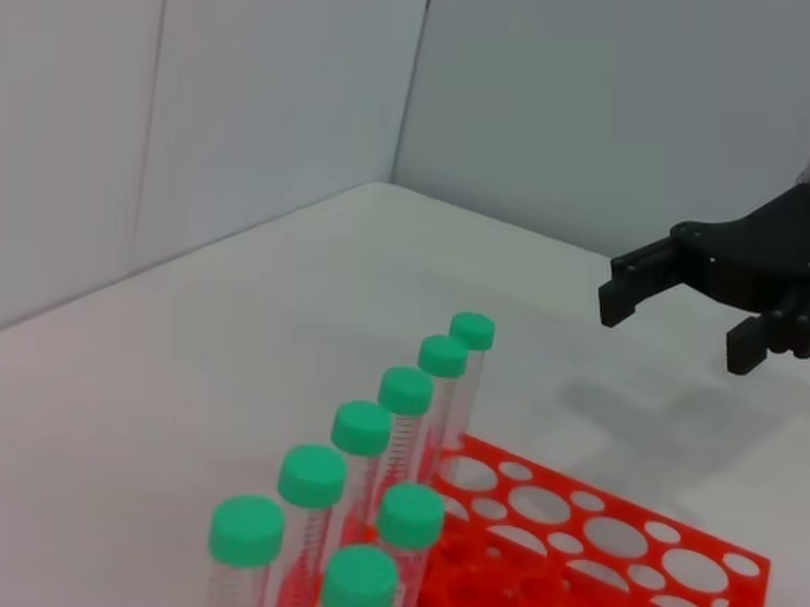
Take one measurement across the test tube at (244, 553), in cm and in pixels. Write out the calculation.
Physical size ≈ 1.9 cm
Edge pixels: (210, 552), (278, 554)
Apparent size = √((278 − 210)² + (554 − 552)²) = 68 px
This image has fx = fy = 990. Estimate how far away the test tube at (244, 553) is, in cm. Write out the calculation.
Depth = focal length × physical size ÷ apparent size = 990 × 1.9 ÷ 68 = 27.7 cm
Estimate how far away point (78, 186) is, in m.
0.598
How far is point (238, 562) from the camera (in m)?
0.279
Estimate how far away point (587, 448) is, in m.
0.605
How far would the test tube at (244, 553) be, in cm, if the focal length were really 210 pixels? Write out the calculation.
Depth = focal length × physical size ÷ apparent size = 210 × 1.9 ÷ 68 = 5.9 cm
